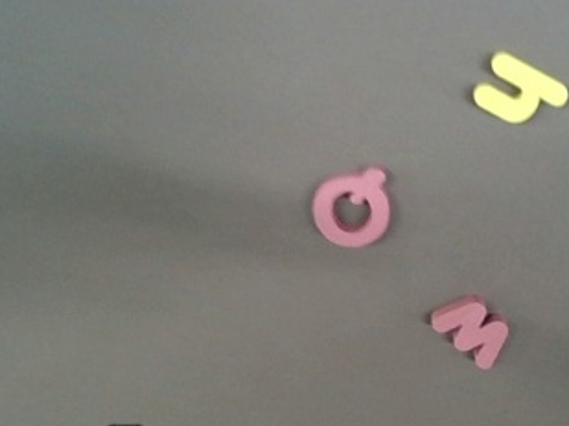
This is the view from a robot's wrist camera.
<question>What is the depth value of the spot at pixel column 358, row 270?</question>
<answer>It's about 324 millimetres away.</answer>
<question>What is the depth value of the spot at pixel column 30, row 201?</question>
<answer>It's about 342 millimetres away.</answer>
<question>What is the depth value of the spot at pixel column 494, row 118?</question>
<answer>It's about 289 millimetres away.</answer>
